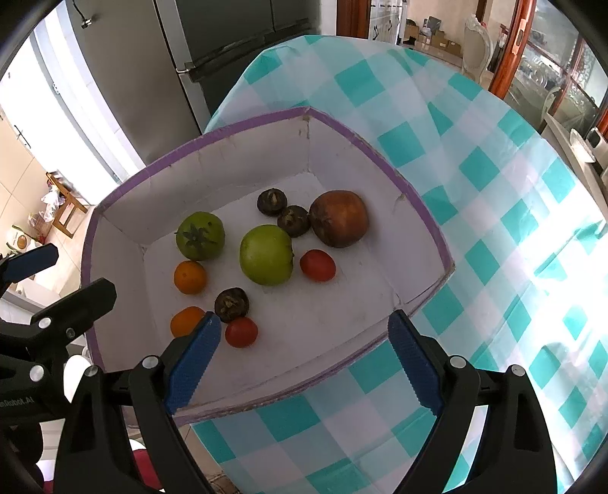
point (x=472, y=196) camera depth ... 31 cm
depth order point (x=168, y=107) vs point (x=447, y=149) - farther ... point (x=168, y=107)
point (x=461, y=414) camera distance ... 4 cm
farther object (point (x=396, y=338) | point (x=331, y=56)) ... point (x=331, y=56)
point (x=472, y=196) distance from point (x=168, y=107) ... 82 cm
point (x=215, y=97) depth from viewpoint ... 48 cm
